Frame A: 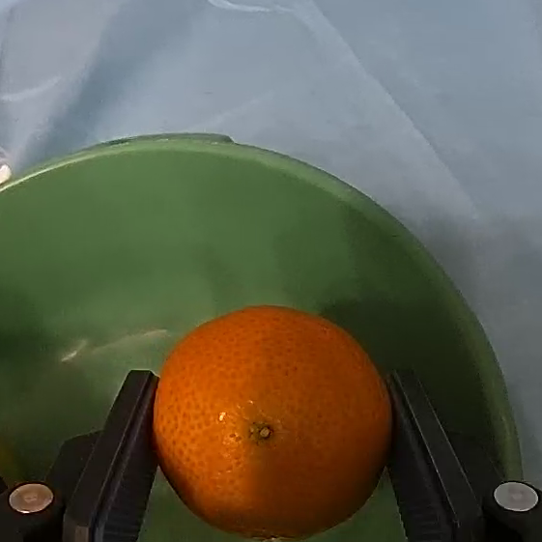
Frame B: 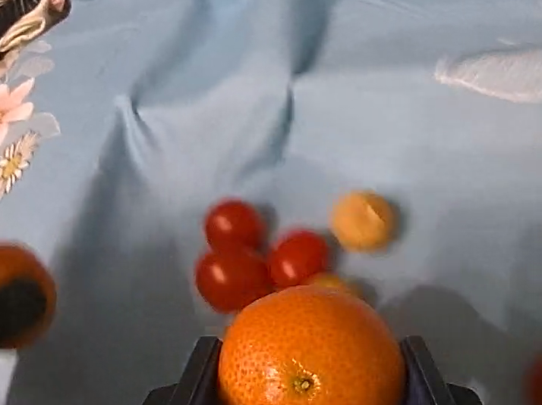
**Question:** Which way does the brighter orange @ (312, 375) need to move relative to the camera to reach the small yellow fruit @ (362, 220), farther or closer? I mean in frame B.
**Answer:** farther

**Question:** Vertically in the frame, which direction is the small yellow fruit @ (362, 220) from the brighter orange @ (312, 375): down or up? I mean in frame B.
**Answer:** up

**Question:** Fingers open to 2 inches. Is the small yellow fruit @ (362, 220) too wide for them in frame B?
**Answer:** no

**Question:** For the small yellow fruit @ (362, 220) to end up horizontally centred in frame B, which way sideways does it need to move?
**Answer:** left

